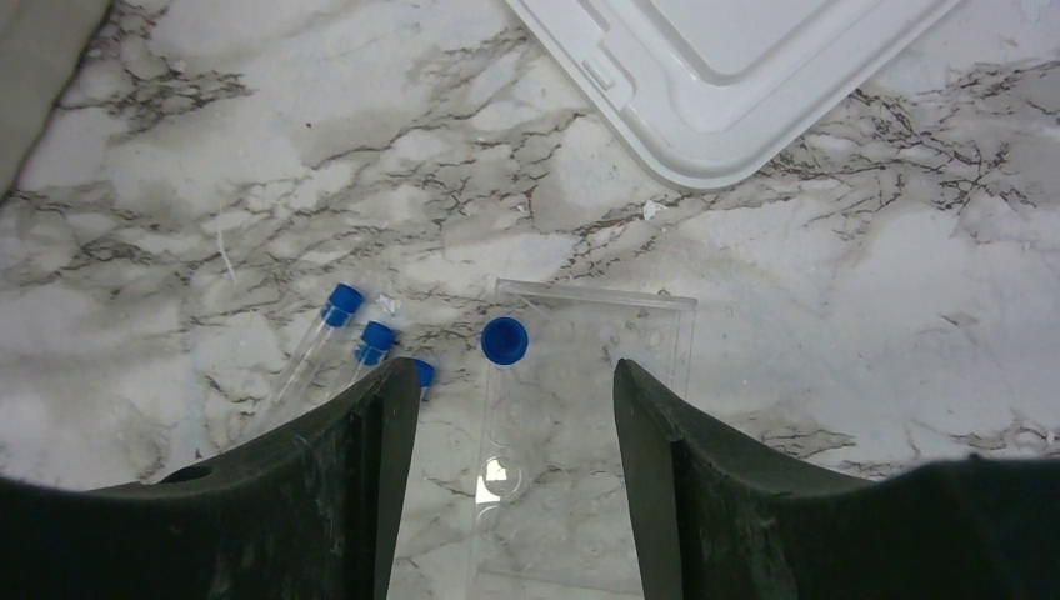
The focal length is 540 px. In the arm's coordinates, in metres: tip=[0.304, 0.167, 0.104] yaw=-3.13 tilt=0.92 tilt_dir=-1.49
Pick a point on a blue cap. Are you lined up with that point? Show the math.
Blue cap: at (505, 340)
Going straight down, the gripper lands at: (515, 371)
Gap right in the image ≈ -0.003 m
Gap up in the image ≈ 0.009 m
Image right, in the arm's axes = (cos(yaw), sin(yaw)) = (cos(-3.13), sin(-3.13)) = (-1.000, -0.012)
Image up, in the arm's axes = (-sin(yaw), cos(yaw)) = (0.012, -1.000)
Move = gap right * image right + gap up * image up = -0.003 * (-1.000, -0.012) + 0.009 * (0.012, -1.000) = (0.003, -0.009) m
Target = tip + move = (0.304, 0.167) + (0.003, -0.009) = (0.307, 0.158) m
Length of the move = sqrt(0.003^2 + (-0.009)^2) = 0.009 m
Lined up (within 0.02 m)? 0.009 < 0.02, so yes
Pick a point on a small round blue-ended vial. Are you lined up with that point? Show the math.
Small round blue-ended vial: at (344, 300)
Going straight down, the gripper lands at: (515, 371)
Gap right in the image ≈ -0.084 m
Gap up in the image ≈ 0.024 m
Image right, in the arm's axes = (cos(yaw), sin(yaw)) = (cos(-3.13), sin(-3.13)) = (-1.000, -0.012)
Image up, in the arm's axes = (-sin(yaw), cos(yaw)) = (0.012, -1.000)
Move = gap right * image right + gap up * image up = -0.084 * (-1.000, -0.012) + 0.024 * (0.012, -1.000) = (0.084, -0.023) m
Target = tip + move = (0.304, 0.167) + (0.084, -0.023) = (0.388, 0.144) m
Length of the move = sqrt(0.084^2 + (-0.023)^2) = 0.087 m
Lined up (within 0.02 m)? 0.087 >= 0.02, so no
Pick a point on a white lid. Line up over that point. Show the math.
White lid: at (711, 75)
Going straight down, the gripper lands at: (515, 371)
Gap right in the image ≈ 0.071 m
Gap up in the image ≈ 0.112 m
Image right, in the arm's axes = (cos(yaw), sin(yaw)) = (cos(-3.13), sin(-3.13)) = (-1.000, -0.012)
Image up, in the arm's axes = (-sin(yaw), cos(yaw)) = (0.012, -1.000)
Move = gap right * image right + gap up * image up = 0.071 * (-1.000, -0.012) + 0.112 * (0.012, -1.000) = (-0.070, -0.113) m
Target = tip + move = (0.304, 0.167) + (-0.070, -0.113) = (0.234, 0.054) m
Length of the move = sqrt((-0.070)^2 + (-0.113)^2) = 0.133 m
Lined up already (within 0.02 m)? 0.133 >= 0.02, so no
